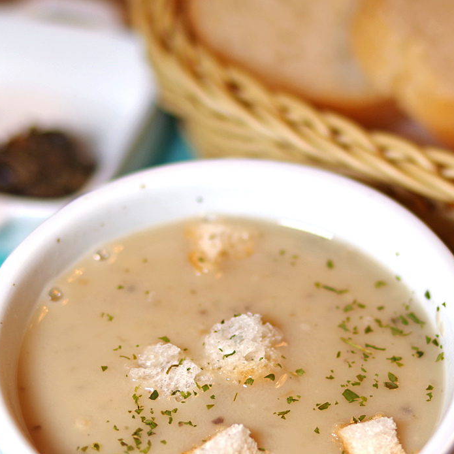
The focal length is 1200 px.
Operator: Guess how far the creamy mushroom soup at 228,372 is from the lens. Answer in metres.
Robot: 0.260 m
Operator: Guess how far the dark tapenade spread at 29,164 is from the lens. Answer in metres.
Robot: 0.357 m
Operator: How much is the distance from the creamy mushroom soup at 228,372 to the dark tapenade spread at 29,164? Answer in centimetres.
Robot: 13.0 cm
